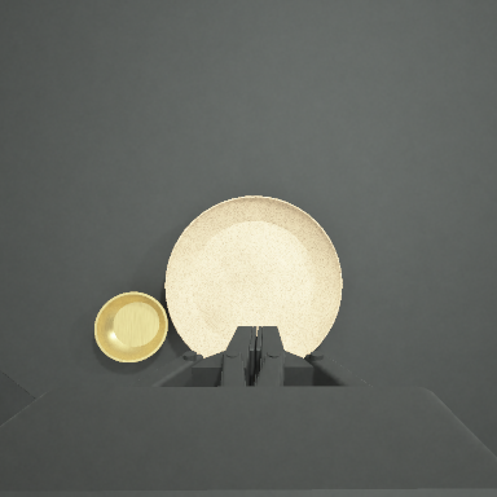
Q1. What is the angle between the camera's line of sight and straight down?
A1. About 7 deg

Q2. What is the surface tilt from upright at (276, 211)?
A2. About 51 deg

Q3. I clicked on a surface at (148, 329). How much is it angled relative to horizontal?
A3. About 0 deg

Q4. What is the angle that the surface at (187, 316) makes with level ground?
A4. About 37 deg

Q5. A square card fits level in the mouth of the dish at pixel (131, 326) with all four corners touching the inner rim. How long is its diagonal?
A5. About 60 millimetres

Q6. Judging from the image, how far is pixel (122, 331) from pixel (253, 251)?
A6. About 148 millimetres

